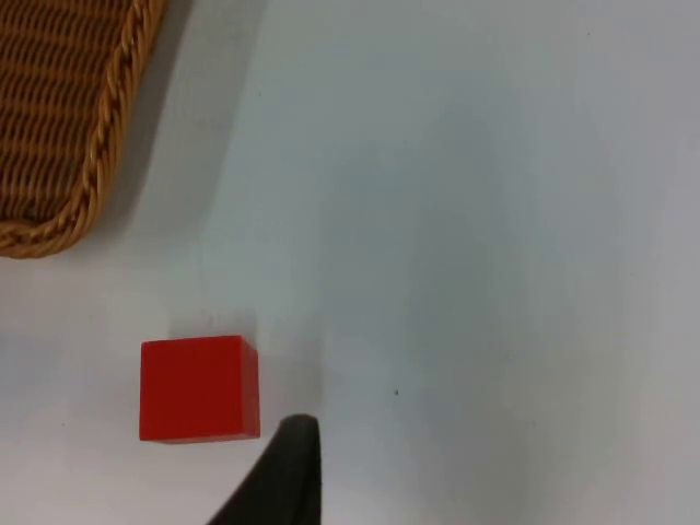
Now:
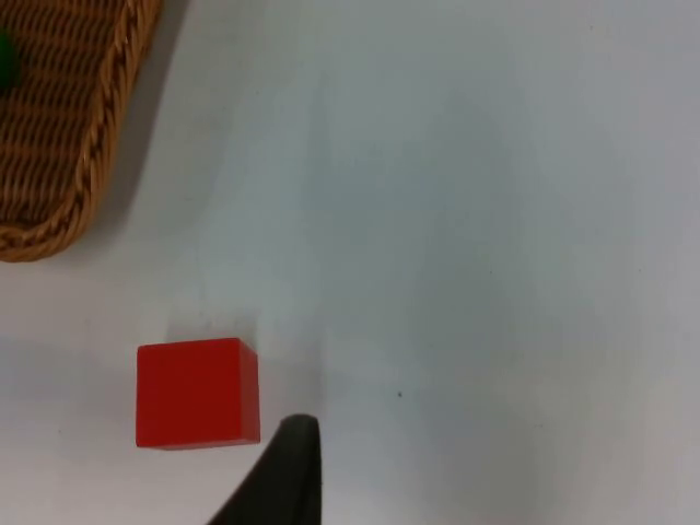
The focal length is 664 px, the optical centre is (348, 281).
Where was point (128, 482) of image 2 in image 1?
[130, 476]
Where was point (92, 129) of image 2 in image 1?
[98, 129]
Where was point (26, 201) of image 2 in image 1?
[32, 199]
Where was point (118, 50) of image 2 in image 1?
[124, 51]
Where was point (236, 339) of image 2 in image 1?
[238, 336]
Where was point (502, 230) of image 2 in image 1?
[499, 232]
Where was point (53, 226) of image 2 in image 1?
[59, 224]
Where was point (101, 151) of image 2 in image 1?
[107, 150]
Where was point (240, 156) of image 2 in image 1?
[242, 157]
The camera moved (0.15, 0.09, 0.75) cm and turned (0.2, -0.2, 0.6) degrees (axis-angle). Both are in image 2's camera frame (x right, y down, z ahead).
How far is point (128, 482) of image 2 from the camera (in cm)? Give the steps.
In image 1: (130, 476)
Lens distortion: small
Without the rotation = (130, 476) rotated by (-0.2, 0.2, -0.6) degrees = (134, 481)
Disparity in x = 134 - 128 = 6 px, too small to triangulate
Depth by eye: about 35.0 cm
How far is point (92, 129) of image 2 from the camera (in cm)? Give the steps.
In image 1: (98, 129)
Lens distortion: small
Without the rotation = (98, 129) rotated by (-0.2, 0.2, -0.6) degrees = (99, 134)
Disparity in x = 99 - 92 = 7 px, too small to triangulate
Depth by eye: about 34.1 cm
